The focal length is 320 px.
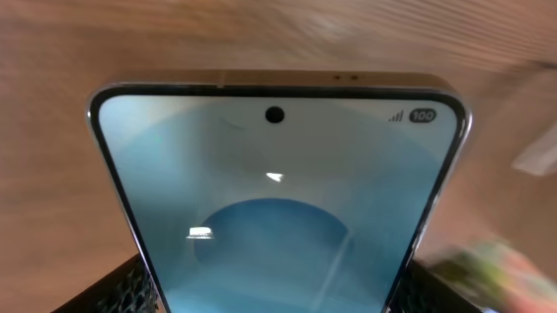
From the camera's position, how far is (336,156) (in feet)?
0.208

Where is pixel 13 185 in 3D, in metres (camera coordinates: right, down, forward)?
(-0.096, 0.010, 0.113)

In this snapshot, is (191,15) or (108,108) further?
(191,15)

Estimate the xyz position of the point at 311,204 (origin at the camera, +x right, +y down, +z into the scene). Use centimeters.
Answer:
(0.7, 1.1, 7.1)

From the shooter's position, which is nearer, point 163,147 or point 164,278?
point 163,147

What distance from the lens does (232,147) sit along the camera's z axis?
6.3 centimetres

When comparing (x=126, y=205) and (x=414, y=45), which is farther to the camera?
(x=414, y=45)

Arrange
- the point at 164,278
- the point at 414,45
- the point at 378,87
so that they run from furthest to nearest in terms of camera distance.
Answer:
the point at 414,45, the point at 164,278, the point at 378,87

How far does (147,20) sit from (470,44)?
16.6 centimetres

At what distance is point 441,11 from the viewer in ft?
0.485

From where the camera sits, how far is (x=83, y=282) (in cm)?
17.3

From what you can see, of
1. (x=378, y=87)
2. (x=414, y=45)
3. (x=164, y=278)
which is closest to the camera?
(x=378, y=87)

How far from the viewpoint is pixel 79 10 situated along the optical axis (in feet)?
0.283

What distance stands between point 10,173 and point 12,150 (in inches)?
0.43

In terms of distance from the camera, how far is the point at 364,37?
0.138m

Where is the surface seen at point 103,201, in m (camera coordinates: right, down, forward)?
(-0.077, 0.020, 0.138)

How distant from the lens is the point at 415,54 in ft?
0.529

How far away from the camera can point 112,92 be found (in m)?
0.058

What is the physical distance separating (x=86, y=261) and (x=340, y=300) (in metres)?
0.137

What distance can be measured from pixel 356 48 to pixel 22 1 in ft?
0.382

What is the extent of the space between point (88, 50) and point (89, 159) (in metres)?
0.045

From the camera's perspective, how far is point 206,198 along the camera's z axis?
71 mm
